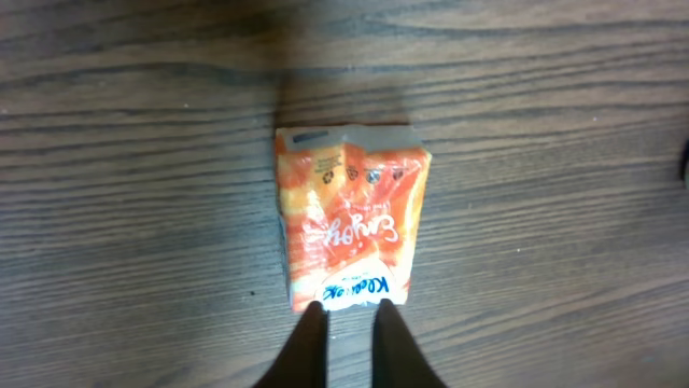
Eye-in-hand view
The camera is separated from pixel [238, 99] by 12 cm.
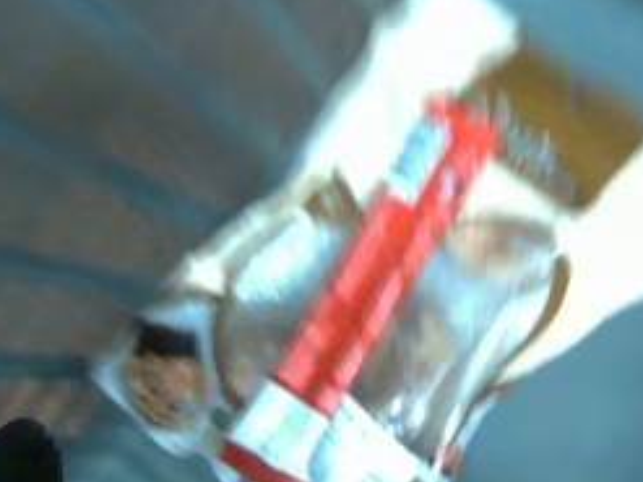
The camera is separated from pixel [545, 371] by 34 cm.
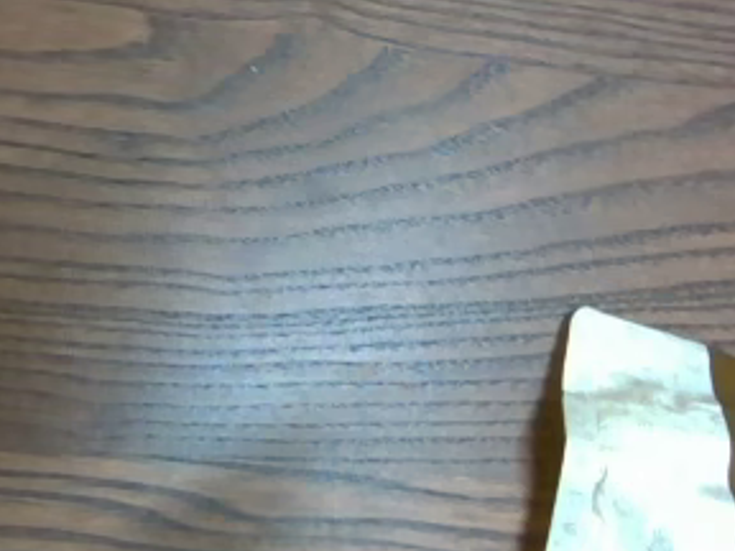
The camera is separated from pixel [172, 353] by 22 cm.
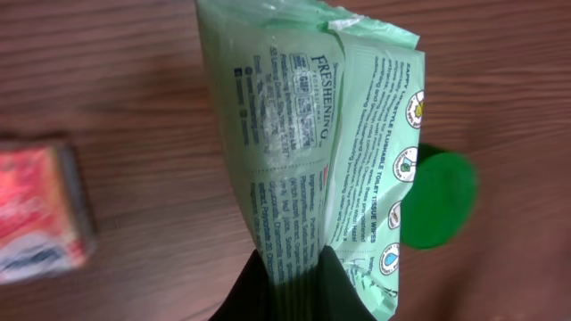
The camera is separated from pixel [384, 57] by 10 cm.
